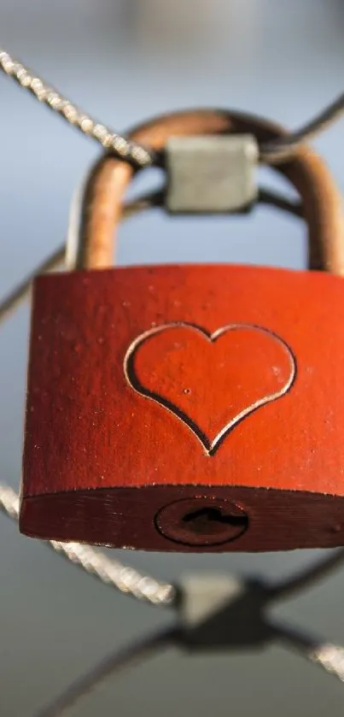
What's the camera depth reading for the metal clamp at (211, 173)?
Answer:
22.2 cm
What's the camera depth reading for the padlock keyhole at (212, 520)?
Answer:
20.5 cm
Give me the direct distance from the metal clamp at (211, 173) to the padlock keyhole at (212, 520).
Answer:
4.6 cm
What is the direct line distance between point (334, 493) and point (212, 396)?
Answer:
1.7 cm
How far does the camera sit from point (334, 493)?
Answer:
18.9 cm
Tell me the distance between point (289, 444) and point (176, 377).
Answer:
1.5 cm
